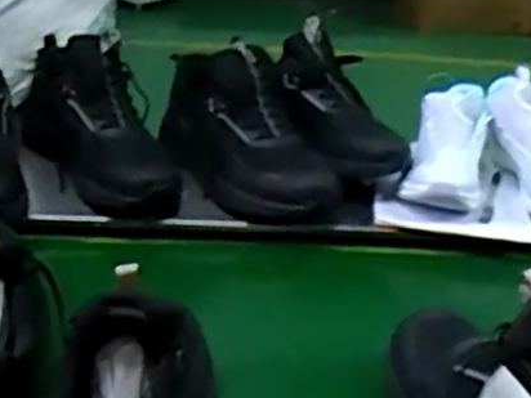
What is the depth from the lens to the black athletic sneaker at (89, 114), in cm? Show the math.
Edges: (46, 35), (136, 217)
Real size across the line of sight ≈ 26.1 cm
Apparent size = √((136 − 46)² + (217 − 35)²) = 203 px
Focal length ≈ 950 px
Distance from the camera = focal length × real size / apparent size = 950 × 26.1 / 203 = 122.1 cm
